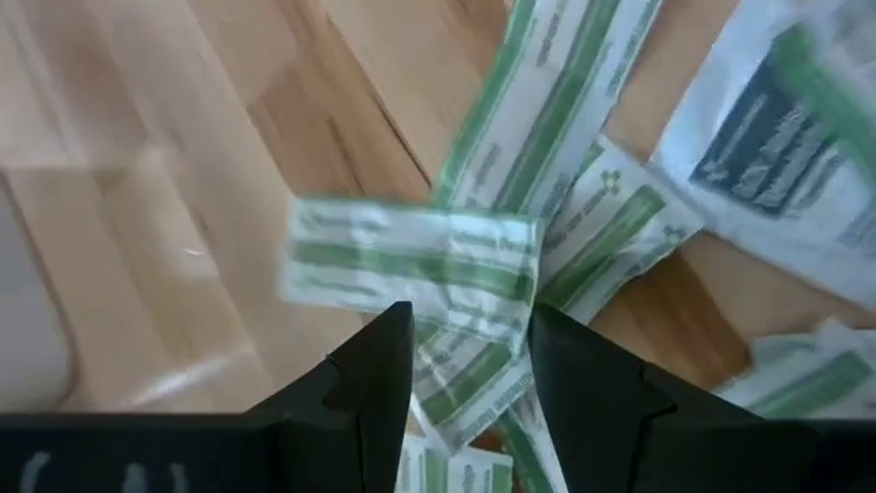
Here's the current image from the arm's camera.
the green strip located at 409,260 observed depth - 12.9 cm
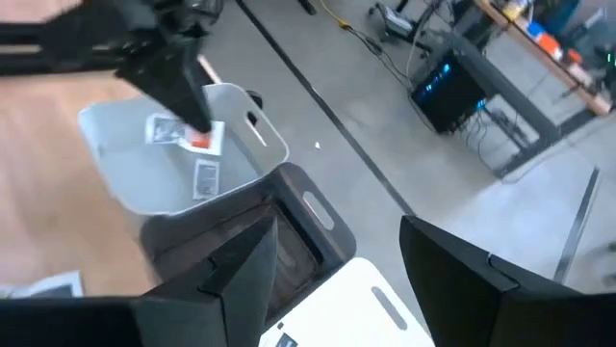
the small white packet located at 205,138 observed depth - 28.1 cm
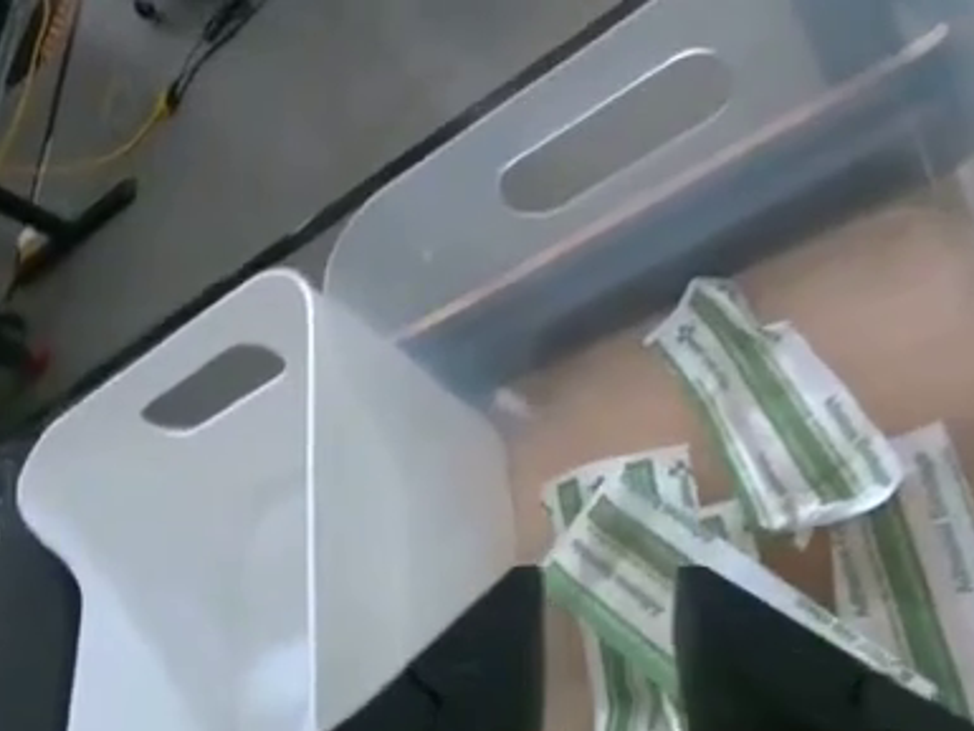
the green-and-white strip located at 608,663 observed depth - 20.3 cm
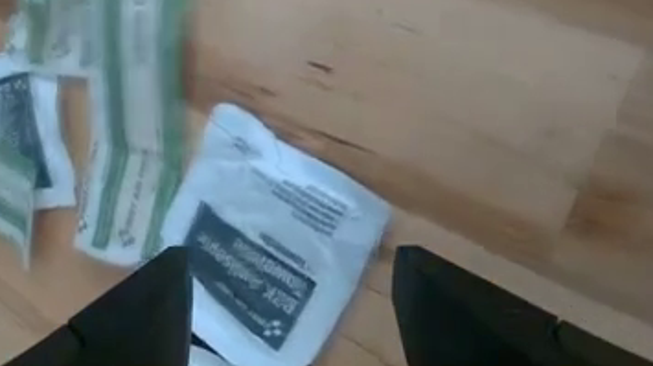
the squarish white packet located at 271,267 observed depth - 14.1 cm
